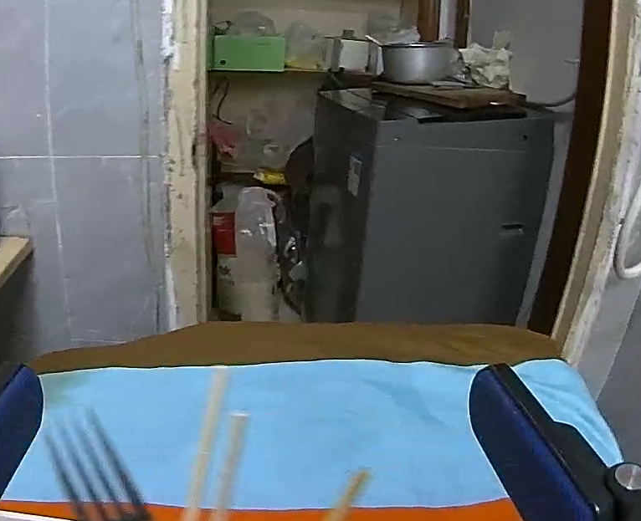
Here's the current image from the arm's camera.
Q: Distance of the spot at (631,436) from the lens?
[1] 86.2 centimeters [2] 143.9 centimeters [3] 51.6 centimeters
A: 1
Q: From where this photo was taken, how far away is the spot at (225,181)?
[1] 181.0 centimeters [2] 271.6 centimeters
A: 1
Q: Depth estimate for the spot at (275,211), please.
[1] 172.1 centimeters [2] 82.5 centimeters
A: 1
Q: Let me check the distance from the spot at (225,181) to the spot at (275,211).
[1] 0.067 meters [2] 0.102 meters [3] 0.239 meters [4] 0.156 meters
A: 3
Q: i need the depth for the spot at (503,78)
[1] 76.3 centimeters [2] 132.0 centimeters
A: 2
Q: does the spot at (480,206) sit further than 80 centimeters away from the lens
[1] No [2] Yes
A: 2
